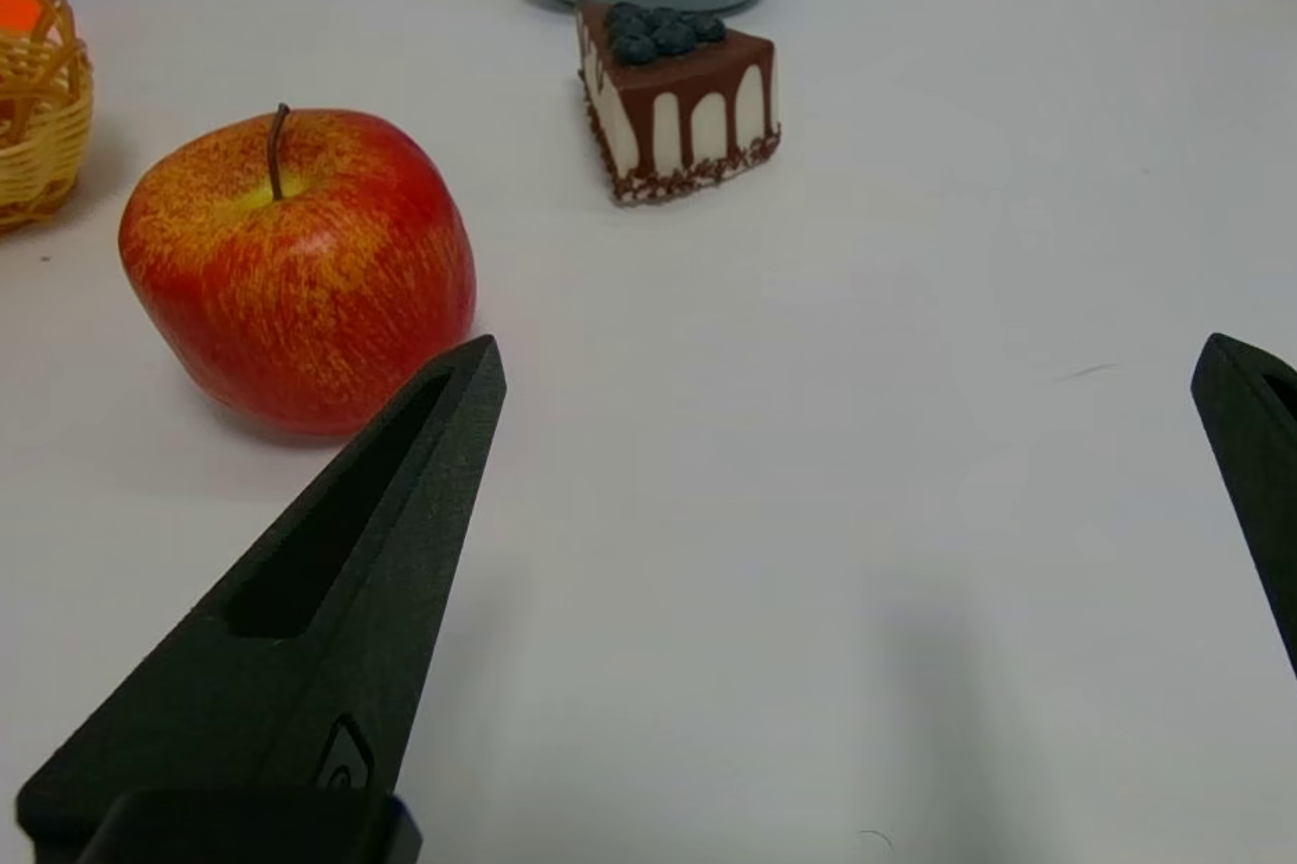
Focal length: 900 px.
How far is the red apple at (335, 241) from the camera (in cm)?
20.9
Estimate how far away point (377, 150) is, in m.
0.22
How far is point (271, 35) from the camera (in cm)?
42.6
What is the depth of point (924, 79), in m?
0.41
